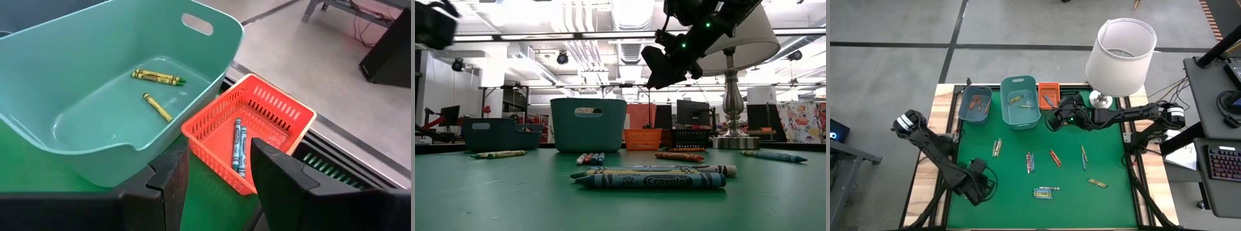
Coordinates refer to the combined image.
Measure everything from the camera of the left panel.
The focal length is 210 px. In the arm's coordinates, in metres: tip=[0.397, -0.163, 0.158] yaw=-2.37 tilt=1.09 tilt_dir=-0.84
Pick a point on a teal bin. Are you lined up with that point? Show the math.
Teal bin: at (115, 96)
Going straight down, the gripper lands at: (203, 229)
Offset right in the image ≈ -0.142 m
Offset up in the image ≈ 0.183 m
Image right, in the arm's axes = (cos(yaw), sin(yaw)) = (cos(-2.37), sin(-2.37)) = (-0.717, -0.697)
Image up, in the arm's axes = (-sin(yaw), cos(yaw)) = (0.697, -0.717)
Move = offset right × image right + offset up × image up = -0.142 × (-0.717, -0.697) + 0.183 × (0.697, -0.717) = (0.229, -0.032) m
New position = tip + move = (0.397, -0.163) + (0.229, -0.032) = (0.626, -0.195) m
Distance to move = √(0.229² + (-0.032)²) = 0.231 m
Lined up (within 0.02 m)? 0.231 ≥ 0.02, so no
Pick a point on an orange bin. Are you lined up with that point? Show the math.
Orange bin: at (253, 131)
Going straight down, the gripper lands at: (203, 229)
Offset right in the image ≈ 0.075 m
Offset up in the image ≈ 0.132 m
Image right, in the arm's axes = (cos(yaw), sin(yaw)) = (cos(-2.37), sin(-2.37)) = (-0.717, -0.697)
Image up, in the arm's axes = (-sin(yaw), cos(yaw)) = (0.697, -0.717)
Move = offset right × image right + offset up × image up = 0.075 × (-0.717, -0.697) + 0.132 × (0.697, -0.717) = (0.038, -0.147) m
New position = tip + move = (0.397, -0.163) + (0.038, -0.147) = (0.435, -0.310) m
Distance to move = √(0.038² + (-0.147)²) = 0.152 m
Lined up (within 0.02 m)? 0.152 ≥ 0.02, so no
